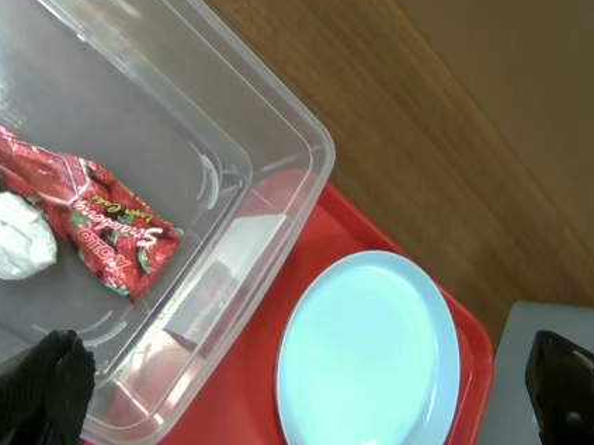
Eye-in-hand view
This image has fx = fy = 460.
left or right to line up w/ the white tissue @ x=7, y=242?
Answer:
Should be left.
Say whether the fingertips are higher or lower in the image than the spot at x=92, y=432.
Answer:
In the image, the fingertips appear higher than the spot at x=92, y=432.
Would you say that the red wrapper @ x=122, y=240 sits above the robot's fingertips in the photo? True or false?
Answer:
True.
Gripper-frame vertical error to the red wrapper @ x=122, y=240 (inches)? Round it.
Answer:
Move the gripper 3 inches down.
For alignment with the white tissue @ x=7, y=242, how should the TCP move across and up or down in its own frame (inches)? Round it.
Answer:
Go 6 inches left and 2 inches down.
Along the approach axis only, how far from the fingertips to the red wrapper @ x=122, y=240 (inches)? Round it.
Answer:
About 6 inches along the axis.
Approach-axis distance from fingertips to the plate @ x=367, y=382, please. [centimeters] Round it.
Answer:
19 centimeters forward.
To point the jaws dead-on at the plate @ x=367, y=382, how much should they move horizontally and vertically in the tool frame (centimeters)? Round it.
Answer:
Shift 5 centimeters right and 23 centimeters down.
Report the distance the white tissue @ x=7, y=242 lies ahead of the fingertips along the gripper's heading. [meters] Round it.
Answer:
0.12 meters or so.
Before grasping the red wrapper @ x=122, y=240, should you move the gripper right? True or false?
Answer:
false
